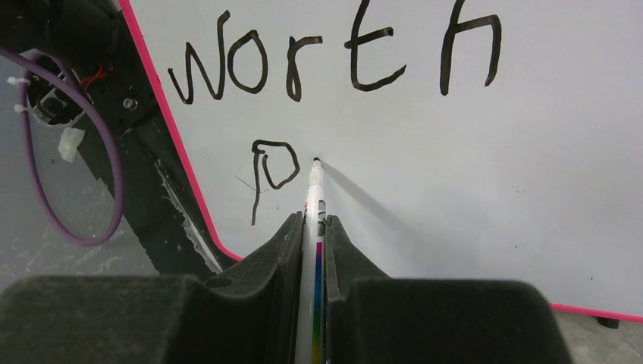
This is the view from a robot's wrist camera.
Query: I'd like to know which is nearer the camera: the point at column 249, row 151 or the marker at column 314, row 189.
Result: marker at column 314, row 189
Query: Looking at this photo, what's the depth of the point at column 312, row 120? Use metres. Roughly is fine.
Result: 0.18
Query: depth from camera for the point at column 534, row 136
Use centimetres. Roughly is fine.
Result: 16
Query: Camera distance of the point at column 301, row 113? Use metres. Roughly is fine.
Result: 0.18
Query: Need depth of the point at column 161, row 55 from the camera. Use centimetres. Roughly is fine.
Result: 17
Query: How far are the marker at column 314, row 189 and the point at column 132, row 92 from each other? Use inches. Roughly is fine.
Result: 10
